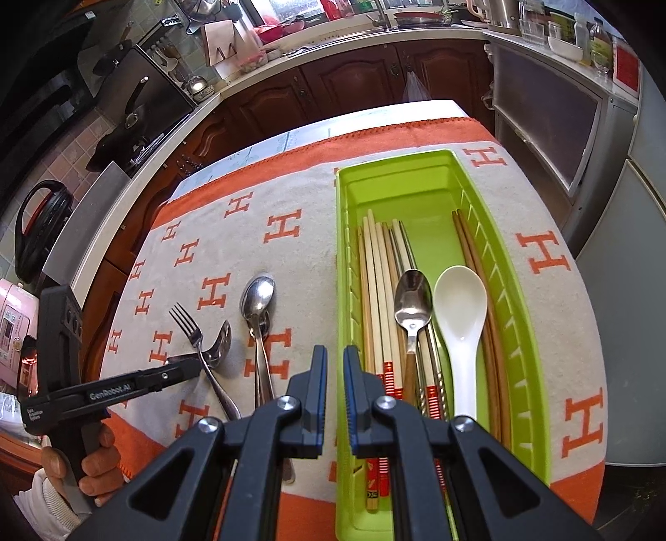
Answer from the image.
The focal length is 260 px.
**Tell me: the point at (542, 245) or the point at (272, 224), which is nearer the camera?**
The point at (542, 245).

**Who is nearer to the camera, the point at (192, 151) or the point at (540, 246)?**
The point at (540, 246).

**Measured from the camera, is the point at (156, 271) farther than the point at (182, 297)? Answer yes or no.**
Yes.

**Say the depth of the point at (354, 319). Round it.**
18 centimeters.

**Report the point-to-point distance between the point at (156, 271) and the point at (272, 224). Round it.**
24 centimeters.

